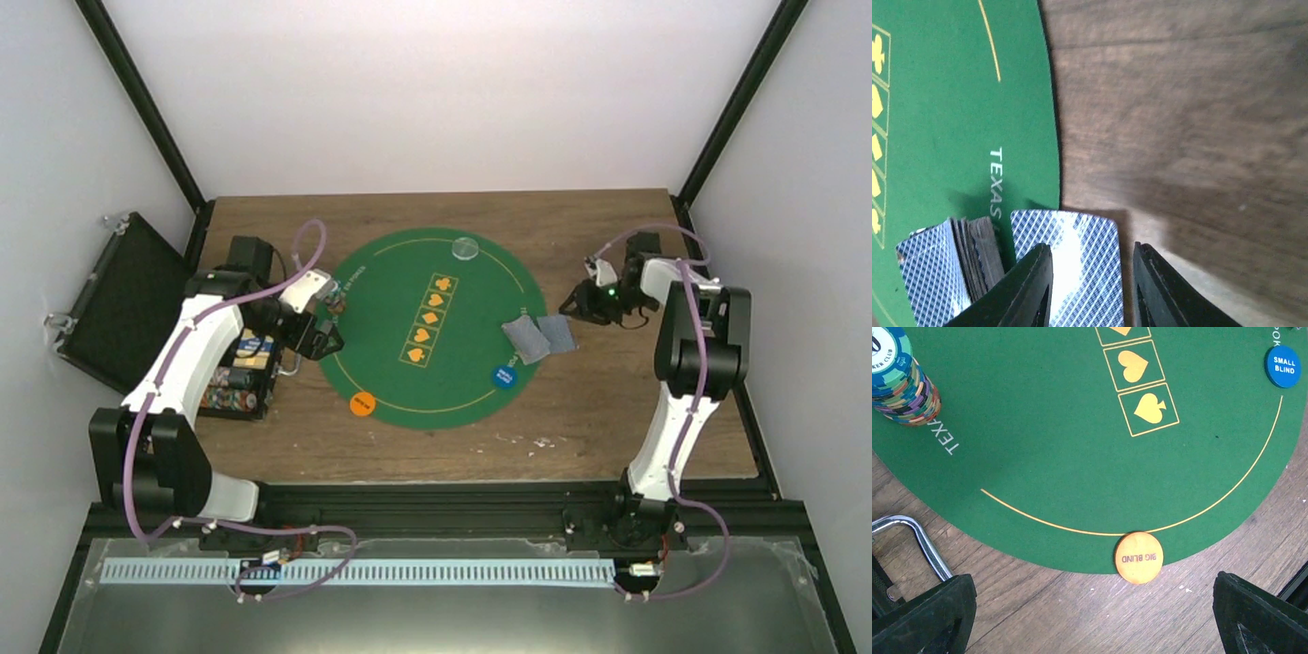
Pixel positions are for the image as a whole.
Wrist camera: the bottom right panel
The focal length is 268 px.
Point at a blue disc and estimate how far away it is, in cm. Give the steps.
Pixel: (1283, 366)
Endpoints: (1283, 345), (1283, 388)
Span in the image = 388 - 345 = 43 px
True span: about 5.0 cm
Depth = focal length * true span / span in the image = 268 * 5.0 / 43 = 31.2 cm
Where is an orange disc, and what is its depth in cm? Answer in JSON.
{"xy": [1137, 558], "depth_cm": 25.1}
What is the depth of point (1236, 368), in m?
0.29
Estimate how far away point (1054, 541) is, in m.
0.24
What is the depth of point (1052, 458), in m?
0.24
